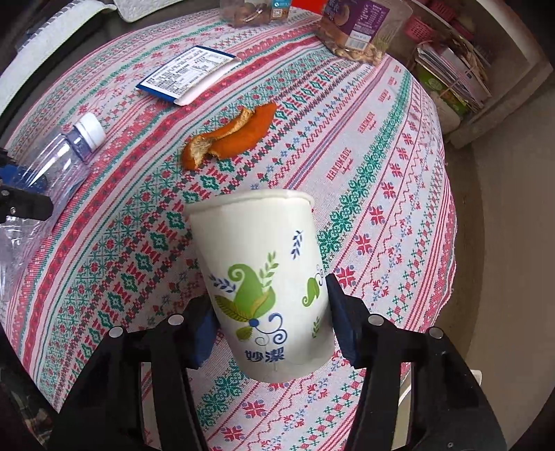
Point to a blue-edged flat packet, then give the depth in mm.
(x=189, y=74), 151 mm
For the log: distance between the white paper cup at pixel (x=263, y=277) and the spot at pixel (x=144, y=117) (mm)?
183 mm
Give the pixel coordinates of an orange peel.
(x=232, y=137)
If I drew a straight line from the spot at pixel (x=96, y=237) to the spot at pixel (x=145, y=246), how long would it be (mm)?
47 mm
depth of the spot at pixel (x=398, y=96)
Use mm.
223 mm
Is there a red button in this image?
Nope
